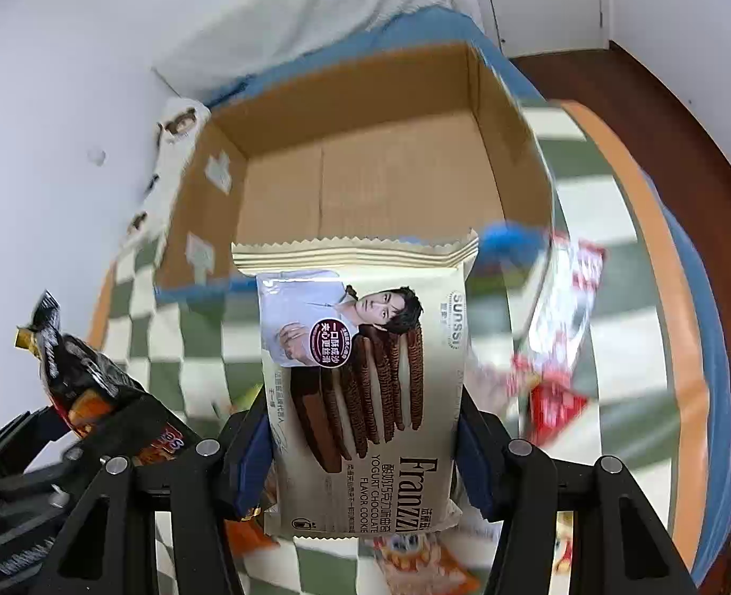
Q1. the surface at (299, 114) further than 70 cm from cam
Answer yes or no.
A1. no

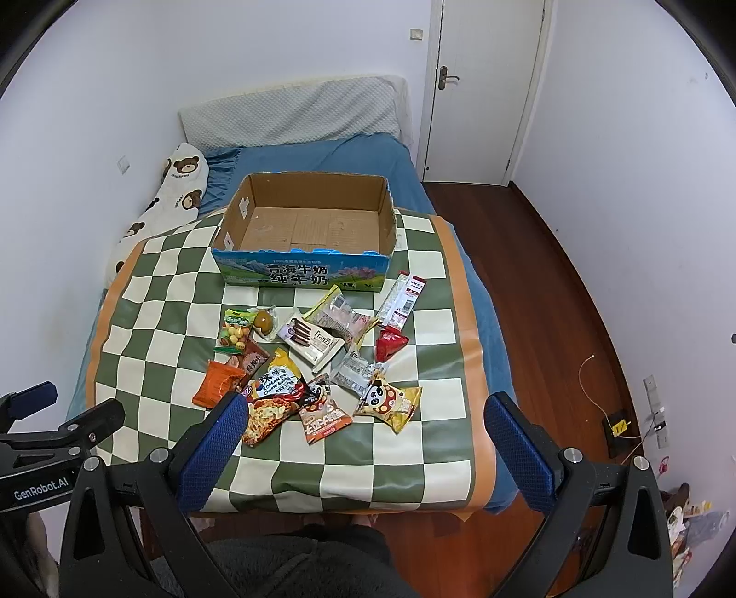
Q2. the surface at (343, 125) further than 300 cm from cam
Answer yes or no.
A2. no

